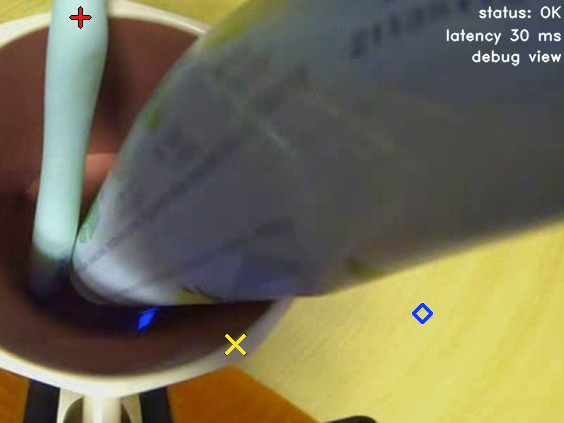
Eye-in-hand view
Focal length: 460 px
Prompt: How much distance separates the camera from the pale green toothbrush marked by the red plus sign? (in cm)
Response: I'd estimate 7.2 centimeters.

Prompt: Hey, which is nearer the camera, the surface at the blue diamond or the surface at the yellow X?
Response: The surface at the yellow X is nearer the lens.

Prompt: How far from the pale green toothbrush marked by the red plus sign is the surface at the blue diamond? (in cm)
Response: ~22.9 centimeters

